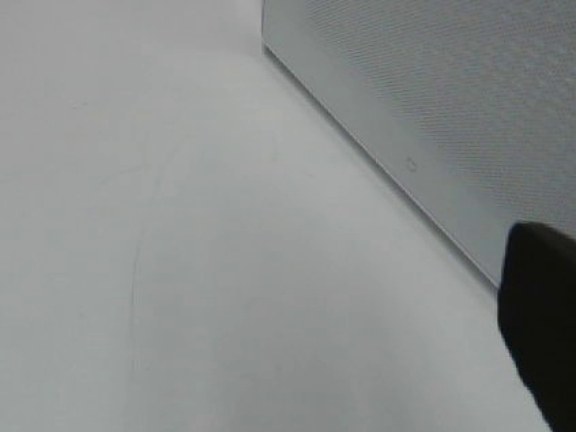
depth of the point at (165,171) 45.7 cm
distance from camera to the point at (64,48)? 52.3 cm
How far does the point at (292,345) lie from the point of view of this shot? 38.9 cm
